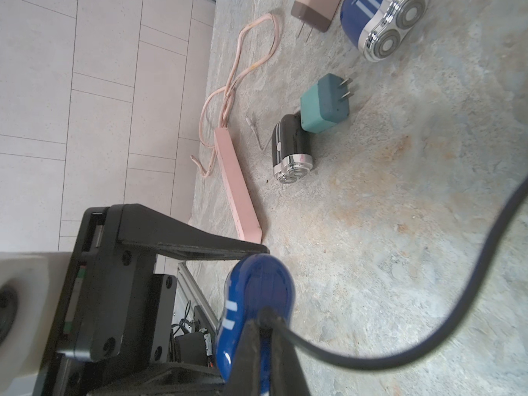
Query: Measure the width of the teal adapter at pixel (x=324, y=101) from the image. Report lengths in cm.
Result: Side to side, the width of the teal adapter at pixel (x=324, y=101) is about 5.0cm.
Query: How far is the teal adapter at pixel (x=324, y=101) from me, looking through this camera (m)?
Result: From the viewpoint of this photo, the teal adapter at pixel (x=324, y=101) is 0.251m away.
